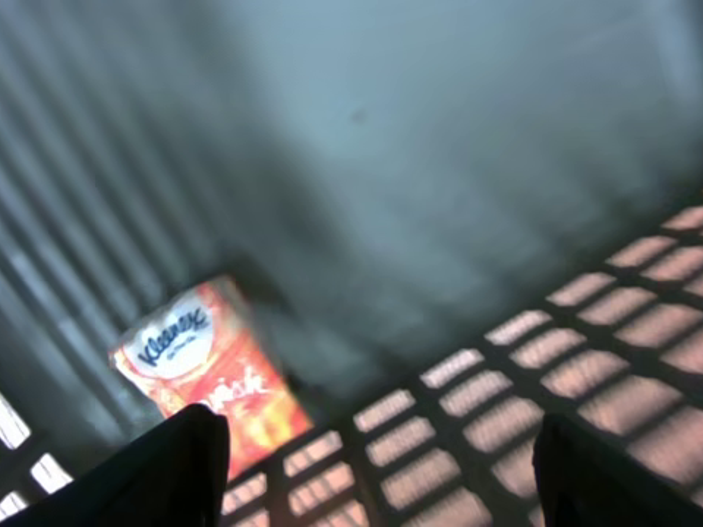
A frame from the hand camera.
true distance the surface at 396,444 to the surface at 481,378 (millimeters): 45
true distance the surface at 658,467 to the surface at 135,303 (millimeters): 205
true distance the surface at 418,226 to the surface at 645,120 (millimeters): 134
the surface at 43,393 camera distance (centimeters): 20.9
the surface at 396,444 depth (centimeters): 18.9
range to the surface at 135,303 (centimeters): 21.5
